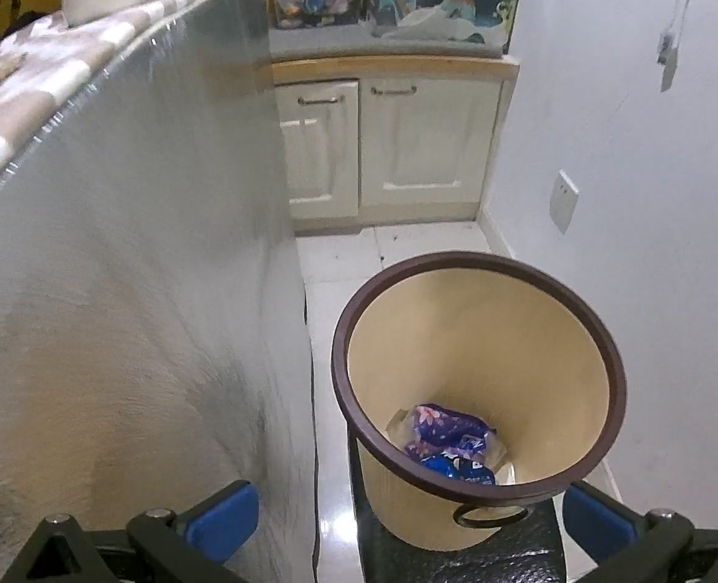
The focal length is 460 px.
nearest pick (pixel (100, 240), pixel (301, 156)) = Pixel (100, 240)
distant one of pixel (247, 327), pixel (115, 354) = Pixel (247, 327)
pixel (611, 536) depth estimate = 9.1 cm
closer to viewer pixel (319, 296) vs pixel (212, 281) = Pixel (212, 281)
